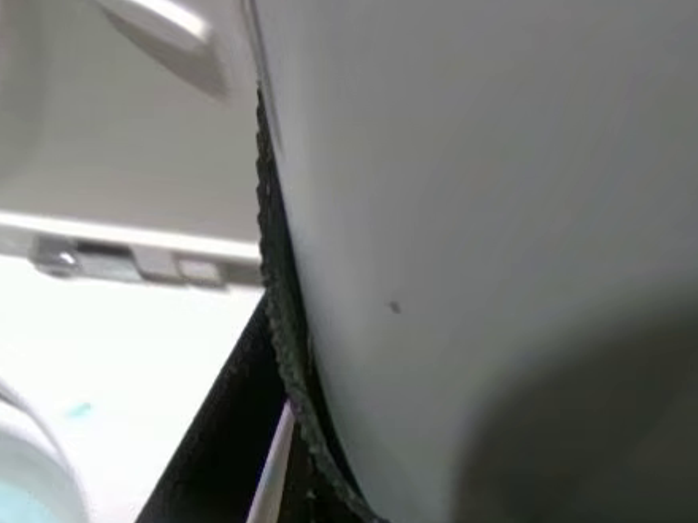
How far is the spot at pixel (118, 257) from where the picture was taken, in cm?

Approximately 52.1 centimeters

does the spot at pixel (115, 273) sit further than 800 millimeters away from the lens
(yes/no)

No

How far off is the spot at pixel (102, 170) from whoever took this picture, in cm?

Approximately 47.5 centimeters

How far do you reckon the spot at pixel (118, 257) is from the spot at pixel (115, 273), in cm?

Approximately 1.3 centimeters

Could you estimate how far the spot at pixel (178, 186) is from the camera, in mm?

Approximately 475 millimeters

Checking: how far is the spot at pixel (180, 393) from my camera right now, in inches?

Approximately 20.2 inches

